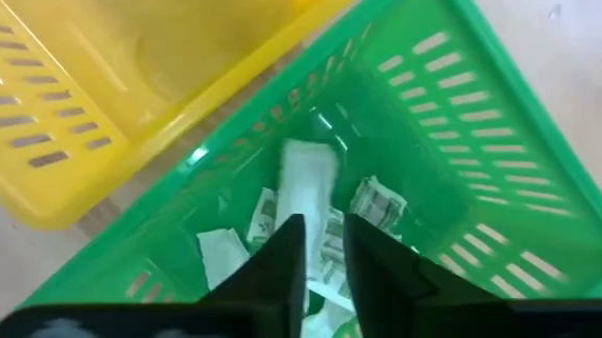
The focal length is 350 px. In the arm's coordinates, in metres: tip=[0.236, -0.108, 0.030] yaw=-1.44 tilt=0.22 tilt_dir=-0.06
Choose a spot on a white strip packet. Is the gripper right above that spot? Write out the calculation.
White strip packet: pixel (309, 176)
Where the gripper would land: (321, 208)
Error right in the picture: about -0.005 m
Error up in the picture: about 0.014 m
Picture right, in the arm's axes = (cos(yaw), sin(yaw)) = (cos(-1.44), sin(-1.44)) = (0.130, -0.991)
Picture up, in the arm's axes = (-sin(yaw), cos(yaw)) = (0.991, 0.130)
Move = error right * picture right + error up * picture up = -0.005 * (0.130, -0.991) + 0.014 * (0.991, 0.130) = (0.013, 0.007) m
New position = tip + move = (0.236, -0.108) + (0.013, 0.007) = (0.249, -0.101) m
Length of the move = sqrt(0.013^2 + 0.007^2) = 0.015 m
Lined up (within 0.02 m)? 0.015 < 0.02, so yes
